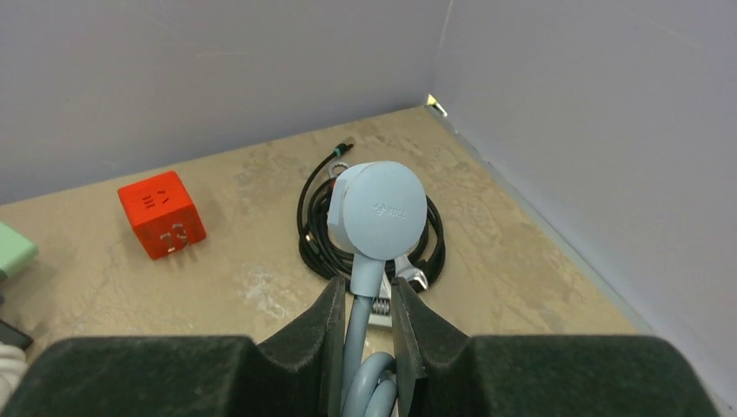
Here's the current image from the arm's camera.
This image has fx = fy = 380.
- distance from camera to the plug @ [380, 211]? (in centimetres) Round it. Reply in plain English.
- Relative to the camera, the plug @ [380, 211] sits at a depth of 13cm.
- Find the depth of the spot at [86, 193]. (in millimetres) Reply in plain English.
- The range from the camera to the spot at [86, 193] is 448mm.
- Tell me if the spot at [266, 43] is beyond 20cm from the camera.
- Yes
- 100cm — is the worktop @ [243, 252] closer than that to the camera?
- Yes
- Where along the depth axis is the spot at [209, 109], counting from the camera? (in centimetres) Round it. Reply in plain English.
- The spot at [209, 109] is at a depth of 49cm.
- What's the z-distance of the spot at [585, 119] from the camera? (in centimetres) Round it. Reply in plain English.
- The distance between the lens and the spot at [585, 119] is 42cm.
